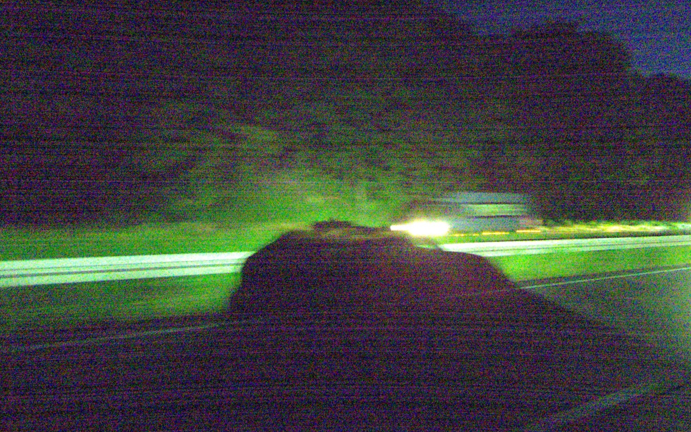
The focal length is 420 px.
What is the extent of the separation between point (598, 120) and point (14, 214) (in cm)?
4234

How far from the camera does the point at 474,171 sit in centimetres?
3994

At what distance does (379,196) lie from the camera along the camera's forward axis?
95.0 ft

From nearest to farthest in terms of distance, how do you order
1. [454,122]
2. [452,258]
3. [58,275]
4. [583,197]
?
[58,275]
[452,258]
[454,122]
[583,197]

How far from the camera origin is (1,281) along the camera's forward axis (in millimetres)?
5040

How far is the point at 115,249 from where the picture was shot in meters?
5.67

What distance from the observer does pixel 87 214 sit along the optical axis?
23.8m

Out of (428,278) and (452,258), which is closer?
(428,278)

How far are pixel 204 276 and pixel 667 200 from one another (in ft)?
204

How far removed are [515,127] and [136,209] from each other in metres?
26.3

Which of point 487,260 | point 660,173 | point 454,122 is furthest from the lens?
point 660,173

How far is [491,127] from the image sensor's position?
27.9 m

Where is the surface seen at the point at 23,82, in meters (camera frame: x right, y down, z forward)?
(-13.04, -5.23, 17.29)

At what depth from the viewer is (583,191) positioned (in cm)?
4435

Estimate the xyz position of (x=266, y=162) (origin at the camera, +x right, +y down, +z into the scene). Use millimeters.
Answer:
(-5684, -3727, 30203)

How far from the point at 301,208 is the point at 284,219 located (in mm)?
1287

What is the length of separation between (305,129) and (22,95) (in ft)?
50.2

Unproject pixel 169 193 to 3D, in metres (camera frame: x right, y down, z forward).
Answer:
(-10.26, -1.26, 24.72)

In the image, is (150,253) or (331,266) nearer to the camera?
(150,253)

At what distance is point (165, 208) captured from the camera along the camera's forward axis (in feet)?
81.0

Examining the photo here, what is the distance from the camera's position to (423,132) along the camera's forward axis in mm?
26730

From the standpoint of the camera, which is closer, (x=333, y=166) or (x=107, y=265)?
(x=107, y=265)

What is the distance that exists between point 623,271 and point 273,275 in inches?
343
